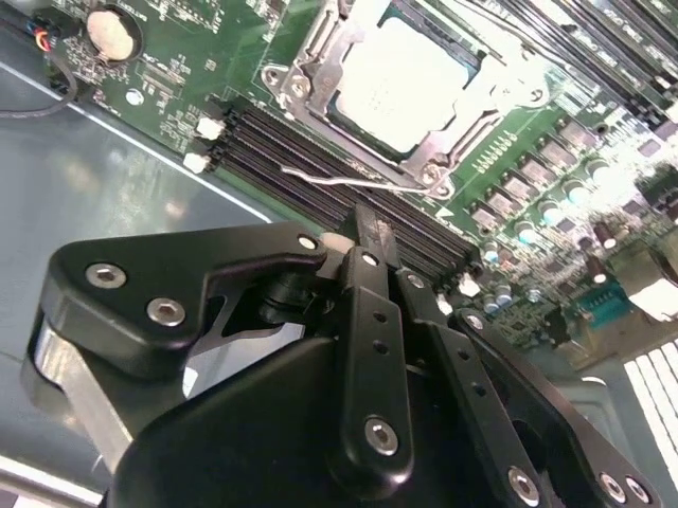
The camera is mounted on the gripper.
The point at [183, 320] nearer to the lens than the point at [518, 165]?
yes
How far does the camera sit from the cpu @ [408, 77]? [centimetres]
The depth of the cpu @ [408, 77] is 16.6 cm.
What depth does the camera see the point at [635, 410] at? [centimetres]
From the viewpoint of this photo, the point at [635, 410] is 18.9 cm away.
Which has the larger depth value, the point at [568, 316] or the point at [189, 35]?
In terms of distance to the camera, between the point at [568, 316] and the point at [189, 35] the larger belongs to the point at [568, 316].
In this picture, how far from the camera is the point at [578, 383]? [centimetres]
The distance between the camera and the point at [578, 383] comes out to 21.0 cm.
